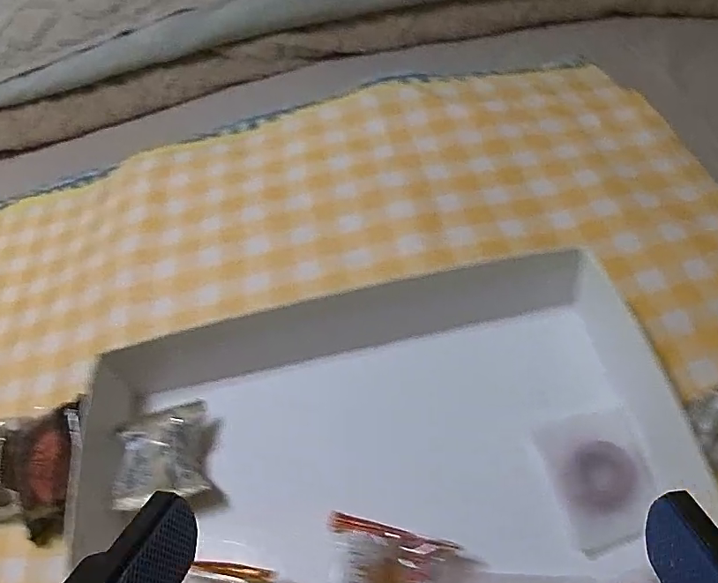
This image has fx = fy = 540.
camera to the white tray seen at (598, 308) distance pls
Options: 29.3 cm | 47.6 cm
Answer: 29.3 cm
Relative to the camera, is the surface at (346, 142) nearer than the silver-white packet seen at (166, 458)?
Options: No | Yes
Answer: No
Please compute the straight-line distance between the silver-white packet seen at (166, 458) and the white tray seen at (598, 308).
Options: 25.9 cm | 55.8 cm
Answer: 25.9 cm
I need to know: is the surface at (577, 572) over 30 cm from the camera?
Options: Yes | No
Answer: No
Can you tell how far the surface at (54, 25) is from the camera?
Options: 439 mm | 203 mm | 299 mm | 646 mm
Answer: 646 mm
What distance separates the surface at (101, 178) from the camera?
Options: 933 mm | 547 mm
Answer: 547 mm
